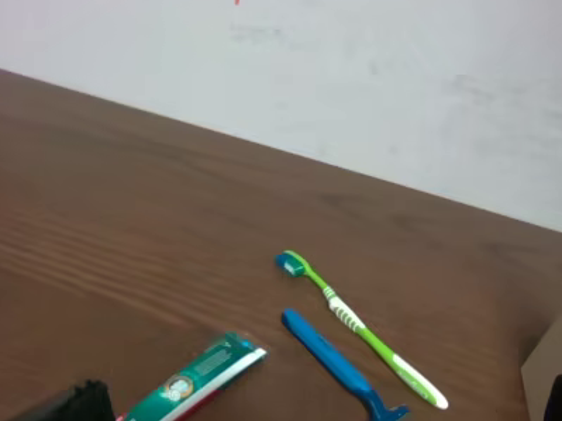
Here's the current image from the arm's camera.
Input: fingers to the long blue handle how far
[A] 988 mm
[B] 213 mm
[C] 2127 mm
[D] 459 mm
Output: B
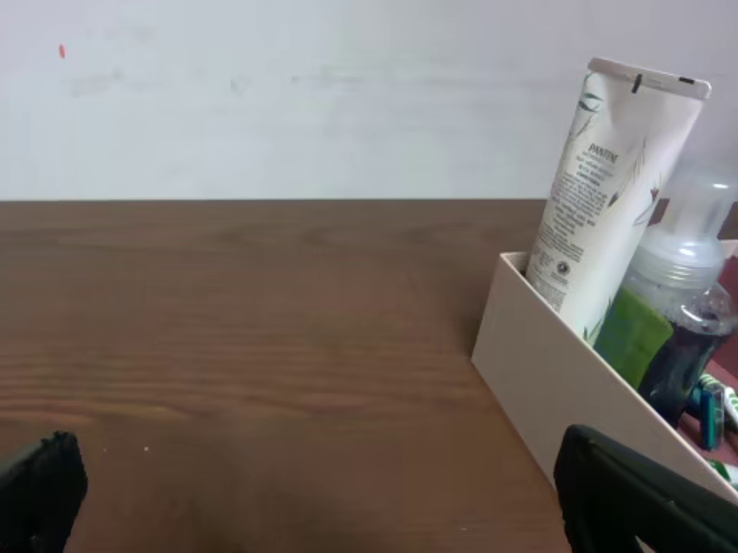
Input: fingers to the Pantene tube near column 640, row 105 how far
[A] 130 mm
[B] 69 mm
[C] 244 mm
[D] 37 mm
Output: C
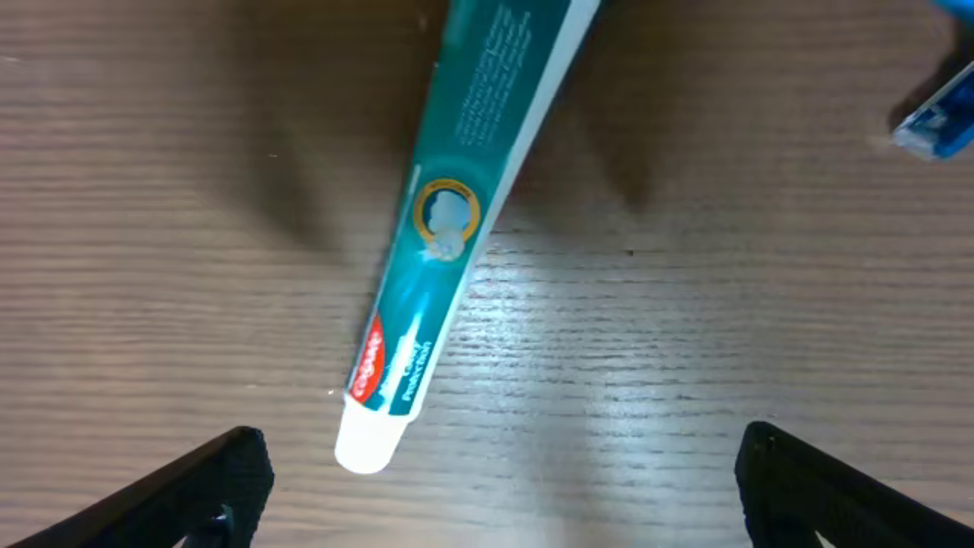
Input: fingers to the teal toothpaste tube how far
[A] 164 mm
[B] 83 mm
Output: B
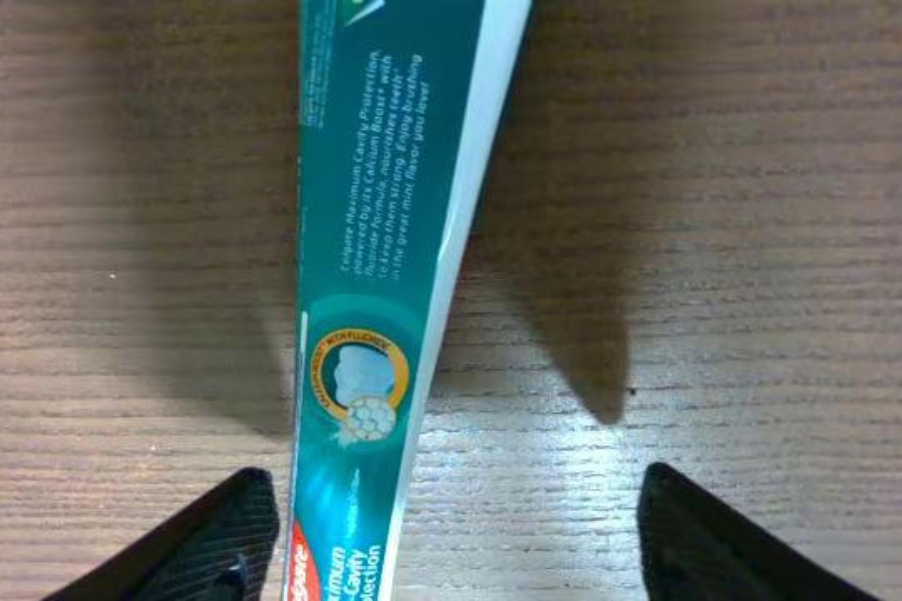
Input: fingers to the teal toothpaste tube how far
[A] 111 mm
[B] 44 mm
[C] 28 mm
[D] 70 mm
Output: D
